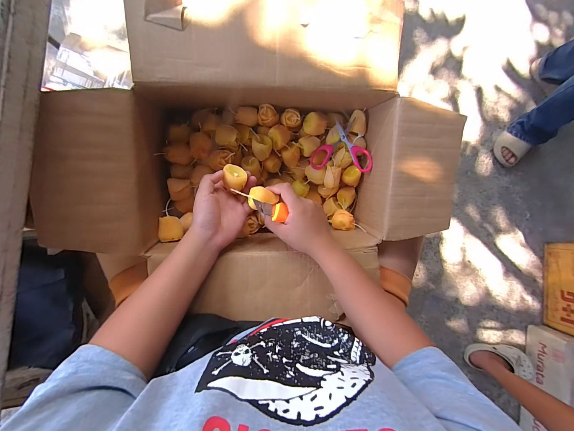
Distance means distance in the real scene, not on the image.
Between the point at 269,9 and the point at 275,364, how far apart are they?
42.5 cm

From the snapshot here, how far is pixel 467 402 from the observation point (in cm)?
24.6

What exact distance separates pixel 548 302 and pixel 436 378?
120.6 centimetres

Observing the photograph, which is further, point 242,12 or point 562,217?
point 562,217

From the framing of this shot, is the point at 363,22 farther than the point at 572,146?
No

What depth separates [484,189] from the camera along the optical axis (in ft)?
3.40

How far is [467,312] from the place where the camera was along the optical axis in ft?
3.47

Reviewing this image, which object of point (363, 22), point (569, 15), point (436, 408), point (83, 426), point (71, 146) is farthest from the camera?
point (569, 15)

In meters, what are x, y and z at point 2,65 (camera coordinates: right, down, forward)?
(-0.270, -0.142, 0.240)

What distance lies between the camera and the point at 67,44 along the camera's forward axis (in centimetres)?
77.5

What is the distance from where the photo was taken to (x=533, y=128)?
93.9cm

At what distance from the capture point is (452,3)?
3.381 feet

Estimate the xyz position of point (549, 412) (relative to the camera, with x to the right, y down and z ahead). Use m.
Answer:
(0.837, 0.629, 0.809)

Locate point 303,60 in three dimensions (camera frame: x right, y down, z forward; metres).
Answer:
(0.022, -0.213, 0.349)

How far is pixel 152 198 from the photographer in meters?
0.41

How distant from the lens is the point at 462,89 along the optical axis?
3.352ft

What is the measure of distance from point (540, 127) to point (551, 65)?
0.28 m

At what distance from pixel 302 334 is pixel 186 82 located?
0.36 meters

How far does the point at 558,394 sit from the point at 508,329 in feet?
0.79

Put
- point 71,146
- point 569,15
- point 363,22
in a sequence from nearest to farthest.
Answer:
point 71,146, point 363,22, point 569,15

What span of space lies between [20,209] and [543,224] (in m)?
1.56

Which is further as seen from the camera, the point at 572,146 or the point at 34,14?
the point at 572,146

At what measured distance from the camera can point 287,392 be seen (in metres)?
0.24
